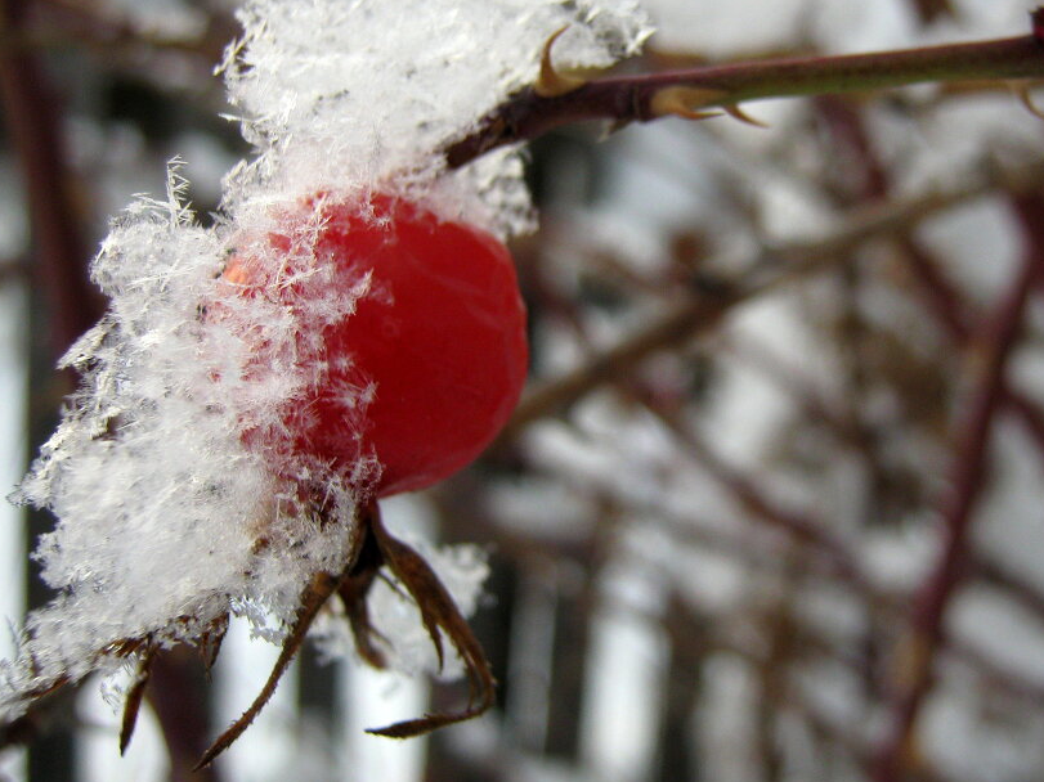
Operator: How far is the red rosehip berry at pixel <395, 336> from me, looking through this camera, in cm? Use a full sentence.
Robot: From the lens, the red rosehip berry at pixel <395, 336> is about 6.3 cm away.
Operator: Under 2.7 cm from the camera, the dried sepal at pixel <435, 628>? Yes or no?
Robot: no
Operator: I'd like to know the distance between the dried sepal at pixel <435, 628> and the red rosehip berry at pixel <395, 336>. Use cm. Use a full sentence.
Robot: Between the dried sepal at pixel <435, 628> and the red rosehip berry at pixel <395, 336>, the distance is 1.5 cm.
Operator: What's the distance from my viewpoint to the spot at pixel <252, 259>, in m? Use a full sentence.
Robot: The range from the camera to the spot at pixel <252, 259> is 0.062 m.
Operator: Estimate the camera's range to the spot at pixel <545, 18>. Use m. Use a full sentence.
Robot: In camera coordinates, the spot at pixel <545, 18> has a depth of 0.070 m.
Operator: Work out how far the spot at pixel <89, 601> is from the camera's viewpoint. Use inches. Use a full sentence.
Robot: From the lens, the spot at pixel <89, 601> is about 2.3 in away.
